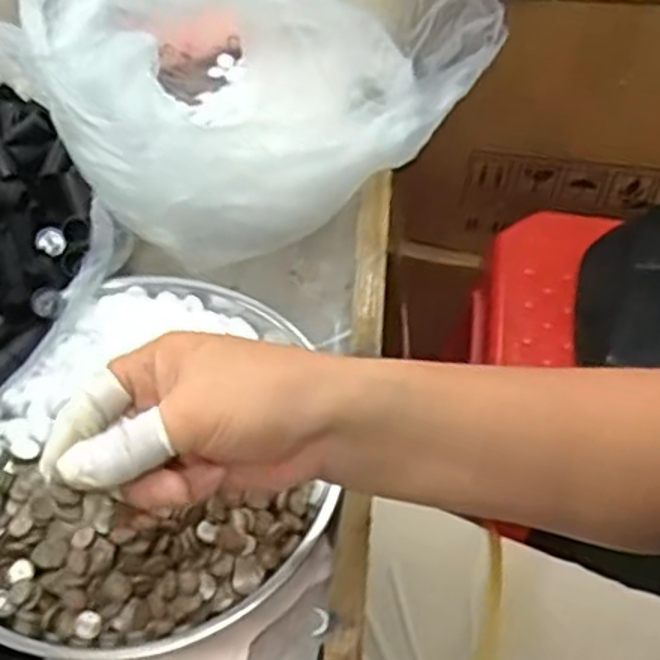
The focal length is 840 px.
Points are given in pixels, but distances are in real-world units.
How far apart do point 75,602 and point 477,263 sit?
71.6cm

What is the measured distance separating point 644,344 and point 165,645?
0.45m

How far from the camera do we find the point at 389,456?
338 mm

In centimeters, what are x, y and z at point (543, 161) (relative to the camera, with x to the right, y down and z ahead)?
(22.2, -17.4, 91.0)

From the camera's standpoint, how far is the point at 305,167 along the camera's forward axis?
512mm

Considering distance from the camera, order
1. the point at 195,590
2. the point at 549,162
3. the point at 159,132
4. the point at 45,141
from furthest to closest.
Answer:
1. the point at 549,162
2. the point at 45,141
3. the point at 159,132
4. the point at 195,590

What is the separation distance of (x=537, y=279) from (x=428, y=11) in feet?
1.02

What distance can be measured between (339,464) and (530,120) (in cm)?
63.1

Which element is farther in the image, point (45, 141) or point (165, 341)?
point (45, 141)

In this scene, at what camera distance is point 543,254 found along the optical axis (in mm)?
824

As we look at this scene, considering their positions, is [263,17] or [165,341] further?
[263,17]

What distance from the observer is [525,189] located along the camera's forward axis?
36.99 inches

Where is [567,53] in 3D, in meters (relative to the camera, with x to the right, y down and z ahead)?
(0.218, -0.253, 0.813)

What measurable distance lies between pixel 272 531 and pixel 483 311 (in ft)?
1.56

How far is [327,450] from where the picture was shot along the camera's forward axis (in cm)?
33.4

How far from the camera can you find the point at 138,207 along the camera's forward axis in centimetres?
51.0

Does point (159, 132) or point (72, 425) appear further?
point (159, 132)

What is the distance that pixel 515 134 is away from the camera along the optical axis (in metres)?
0.90

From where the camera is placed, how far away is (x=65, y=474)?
0.990ft

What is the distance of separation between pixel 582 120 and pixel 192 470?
0.68m

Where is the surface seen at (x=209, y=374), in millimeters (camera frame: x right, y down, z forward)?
(-47, 17, 324)

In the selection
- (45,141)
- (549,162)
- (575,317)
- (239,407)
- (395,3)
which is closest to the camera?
(239,407)

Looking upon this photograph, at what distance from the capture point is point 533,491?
0.35 meters
